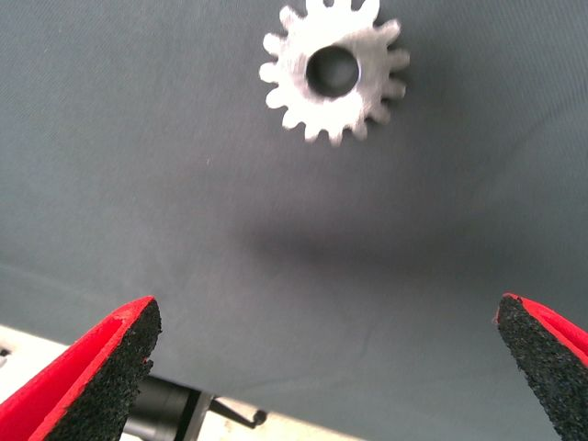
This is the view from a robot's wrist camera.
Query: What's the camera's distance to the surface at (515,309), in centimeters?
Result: About 9.0 cm
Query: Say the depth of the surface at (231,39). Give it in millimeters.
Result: About 117 mm
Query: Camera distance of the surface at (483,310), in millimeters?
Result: About 161 mm
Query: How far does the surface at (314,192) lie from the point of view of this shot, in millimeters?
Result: About 142 mm
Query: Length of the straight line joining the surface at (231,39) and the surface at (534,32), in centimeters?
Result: About 9.4 cm
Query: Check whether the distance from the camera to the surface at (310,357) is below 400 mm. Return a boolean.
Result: True
